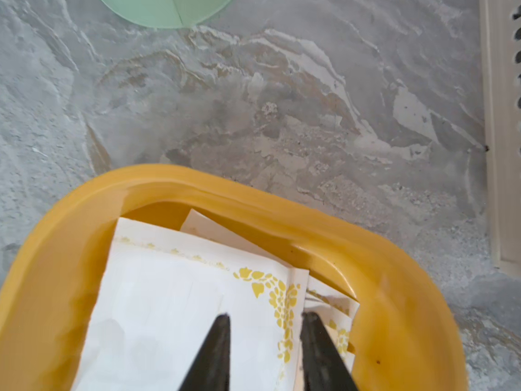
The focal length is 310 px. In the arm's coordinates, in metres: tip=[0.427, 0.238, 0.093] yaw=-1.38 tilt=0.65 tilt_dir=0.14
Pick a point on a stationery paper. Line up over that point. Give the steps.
Stationery paper: pixel (175, 278)
Spot straight below the gripper: (267, 292)
Error right in the image: about -0.044 m
Error up in the image: about 0.006 m
Image right, in the arm's axes = (cos(yaw), sin(yaw)) = (cos(-1.38), sin(-1.38)) = (0.190, -0.982)
Image up, in the arm's axes = (-sin(yaw), cos(yaw)) = (0.982, 0.190)
Move = error right * image right + error up * image up = -0.044 * (0.190, -0.982) + 0.006 * (0.982, 0.190) = (-0.002, 0.044) m
New position = tip + move = (0.427, 0.238) + (-0.002, 0.044) = (0.425, 0.282) m
Length of the move = sqrt((-0.002)^2 + 0.044^2) = 0.044 m
Lined up to begin with (within 0.02 m)? 0.044 >= 0.02, so no
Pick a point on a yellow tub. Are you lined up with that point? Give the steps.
Yellow tub: pixel (51, 288)
Spot straight below the gripper: (267, 292)
Error right in the image: about -0.084 m
Error up in the image: about 0.007 m
Image right, in the arm's axes = (cos(yaw), sin(yaw)) = (cos(-1.38), sin(-1.38)) = (0.190, -0.982)
Image up, in the arm's axes = (-sin(yaw), cos(yaw)) = (0.982, 0.190)
Move = error right * image right + error up * image up = -0.084 * (0.190, -0.982) + 0.007 * (0.982, 0.190) = (-0.009, 0.084) m
New position = tip + move = (0.427, 0.238) + (-0.009, 0.084) = (0.418, 0.322) m
Length of the move = sqrt((-0.009)^2 + 0.084^2) = 0.084 m
Lined up (within 0.02 m)? 0.084 >= 0.02, so no
